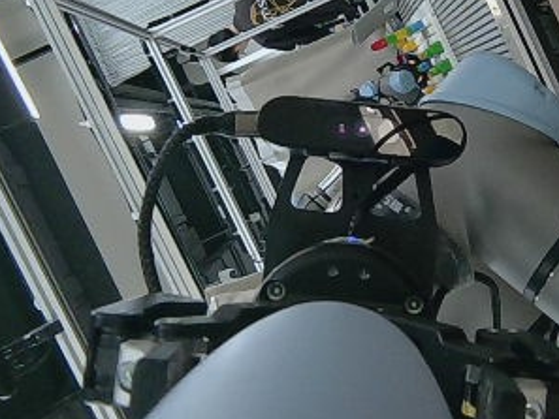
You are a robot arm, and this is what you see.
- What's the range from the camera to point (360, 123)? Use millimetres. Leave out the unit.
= 356
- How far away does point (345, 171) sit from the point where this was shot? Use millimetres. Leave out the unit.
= 373
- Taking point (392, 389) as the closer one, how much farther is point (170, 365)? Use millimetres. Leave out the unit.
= 88
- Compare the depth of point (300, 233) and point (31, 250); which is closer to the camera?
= point (300, 233)
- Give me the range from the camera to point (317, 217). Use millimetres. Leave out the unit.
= 376
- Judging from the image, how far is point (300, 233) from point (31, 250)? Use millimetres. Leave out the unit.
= 1101
